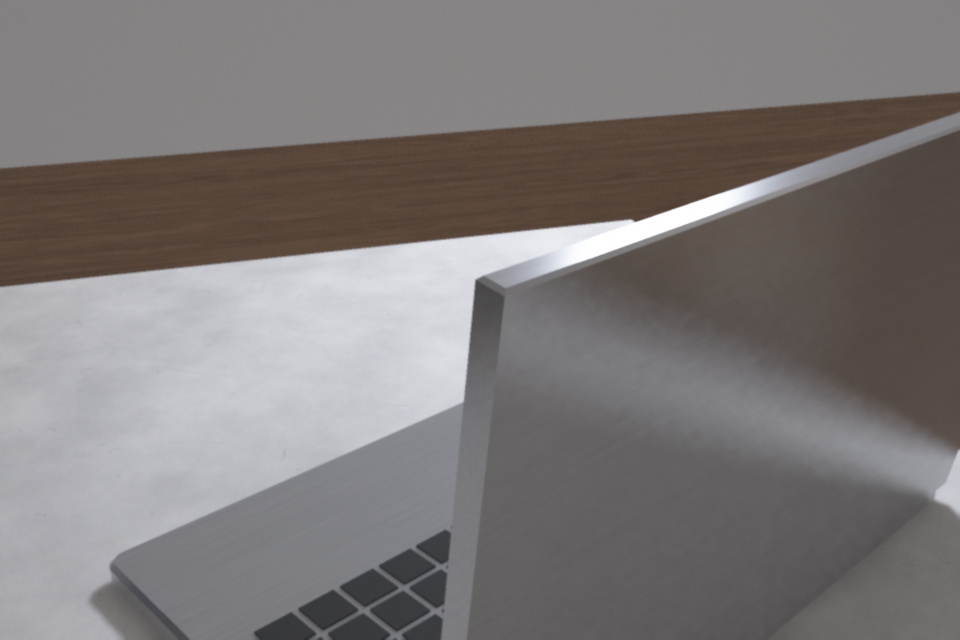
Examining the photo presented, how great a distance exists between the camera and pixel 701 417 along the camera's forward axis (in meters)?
0.266

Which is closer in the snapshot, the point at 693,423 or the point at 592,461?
the point at 592,461

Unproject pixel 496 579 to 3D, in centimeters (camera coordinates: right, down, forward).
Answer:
(0.4, 5.7, 22.9)

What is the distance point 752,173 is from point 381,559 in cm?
396.0

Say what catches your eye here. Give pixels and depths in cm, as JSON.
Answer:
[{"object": "laptop", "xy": [631, 434], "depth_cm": 24.4}]

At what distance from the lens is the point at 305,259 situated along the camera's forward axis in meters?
0.780

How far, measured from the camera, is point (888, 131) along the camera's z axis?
478.5 cm

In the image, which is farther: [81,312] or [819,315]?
[81,312]

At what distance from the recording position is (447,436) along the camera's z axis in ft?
1.660

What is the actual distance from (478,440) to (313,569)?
0.226 meters

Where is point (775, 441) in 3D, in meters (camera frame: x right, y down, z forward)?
(0.088, 0.036, 0.308)

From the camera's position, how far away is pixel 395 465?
48.2cm

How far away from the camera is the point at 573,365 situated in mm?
214

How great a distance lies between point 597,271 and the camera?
0.675ft

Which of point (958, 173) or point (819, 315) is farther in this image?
point (958, 173)

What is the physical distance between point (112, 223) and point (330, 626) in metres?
3.533

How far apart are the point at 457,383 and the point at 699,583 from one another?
0.940 ft

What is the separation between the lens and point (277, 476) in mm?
497
